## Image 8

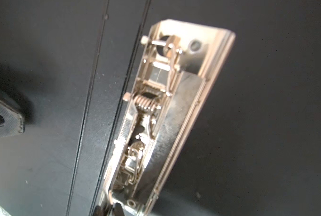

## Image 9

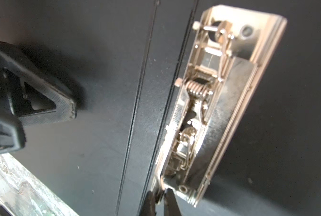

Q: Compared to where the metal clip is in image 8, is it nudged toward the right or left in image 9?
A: right
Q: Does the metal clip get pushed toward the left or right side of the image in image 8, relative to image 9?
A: left
